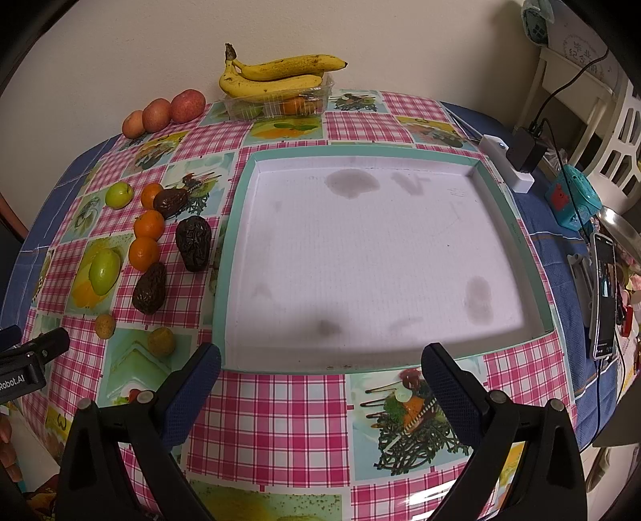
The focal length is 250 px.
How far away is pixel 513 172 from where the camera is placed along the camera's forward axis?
0.258m

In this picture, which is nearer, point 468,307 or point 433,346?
point 433,346

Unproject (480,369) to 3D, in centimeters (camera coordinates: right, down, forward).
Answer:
(13.5, 7.9, 16.3)

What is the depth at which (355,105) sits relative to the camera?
37.1cm

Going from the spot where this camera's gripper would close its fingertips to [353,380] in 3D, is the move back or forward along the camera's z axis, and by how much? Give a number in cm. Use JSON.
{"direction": "forward", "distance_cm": 4.0}

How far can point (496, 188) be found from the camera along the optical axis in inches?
8.83

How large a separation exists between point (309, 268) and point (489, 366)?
181 mm

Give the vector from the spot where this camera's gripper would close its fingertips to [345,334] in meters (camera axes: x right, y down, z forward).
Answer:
(0.019, 0.009, 0.055)

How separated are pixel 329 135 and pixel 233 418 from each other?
1.129ft

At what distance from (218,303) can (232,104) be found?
0.328 meters

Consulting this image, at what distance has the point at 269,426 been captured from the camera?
15.1 cm

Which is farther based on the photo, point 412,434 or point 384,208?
point 384,208

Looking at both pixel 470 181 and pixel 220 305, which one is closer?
pixel 220 305

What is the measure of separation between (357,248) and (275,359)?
0.387 ft

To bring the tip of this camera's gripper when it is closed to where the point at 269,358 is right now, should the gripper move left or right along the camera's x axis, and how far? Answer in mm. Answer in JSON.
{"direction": "left", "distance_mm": 39}

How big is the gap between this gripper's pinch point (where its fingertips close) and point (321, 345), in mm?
54

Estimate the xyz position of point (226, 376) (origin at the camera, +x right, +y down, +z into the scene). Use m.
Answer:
(-0.072, 0.079, 0.171)

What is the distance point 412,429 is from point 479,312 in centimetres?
11.6

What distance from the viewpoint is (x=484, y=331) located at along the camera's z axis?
0.177m

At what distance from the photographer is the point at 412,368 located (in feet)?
0.558

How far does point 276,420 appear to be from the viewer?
15.4 centimetres

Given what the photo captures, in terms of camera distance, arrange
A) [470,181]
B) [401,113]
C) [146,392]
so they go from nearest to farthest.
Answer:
[146,392] < [470,181] < [401,113]

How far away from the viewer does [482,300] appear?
190 mm

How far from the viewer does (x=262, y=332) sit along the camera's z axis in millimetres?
186

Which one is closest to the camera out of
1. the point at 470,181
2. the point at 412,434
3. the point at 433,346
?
the point at 433,346

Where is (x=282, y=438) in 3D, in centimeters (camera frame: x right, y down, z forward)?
(-2.6, 11.6, 14.6)

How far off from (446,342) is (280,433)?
14.6 cm
